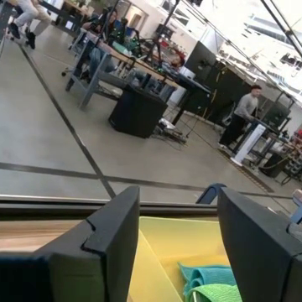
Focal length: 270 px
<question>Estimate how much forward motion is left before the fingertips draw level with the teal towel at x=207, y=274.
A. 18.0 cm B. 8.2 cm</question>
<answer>A. 18.0 cm</answer>
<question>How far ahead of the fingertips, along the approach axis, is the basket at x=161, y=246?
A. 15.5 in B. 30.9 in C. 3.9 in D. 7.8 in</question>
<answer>D. 7.8 in</answer>
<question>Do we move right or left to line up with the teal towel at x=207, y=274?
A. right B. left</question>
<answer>A. right</answer>
